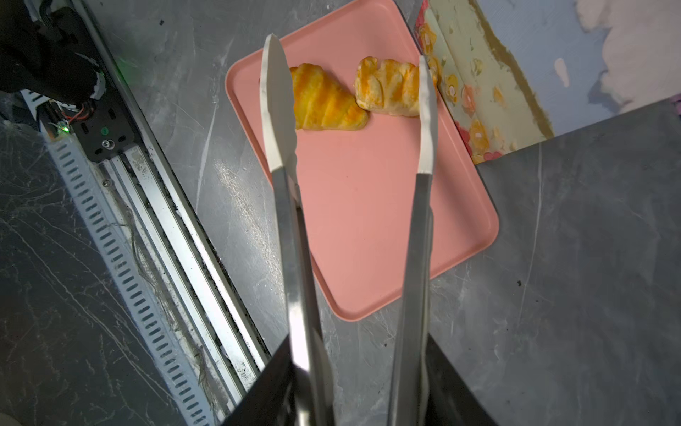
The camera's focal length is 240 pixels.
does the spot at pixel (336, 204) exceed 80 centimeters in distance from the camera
No
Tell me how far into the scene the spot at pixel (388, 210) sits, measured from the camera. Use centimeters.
34.9 centimeters
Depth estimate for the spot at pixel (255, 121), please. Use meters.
0.346 meters
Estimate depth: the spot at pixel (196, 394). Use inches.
13.1 inches
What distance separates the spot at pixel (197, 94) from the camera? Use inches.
13.6 inches
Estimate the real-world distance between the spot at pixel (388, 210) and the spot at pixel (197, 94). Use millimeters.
321 millimeters
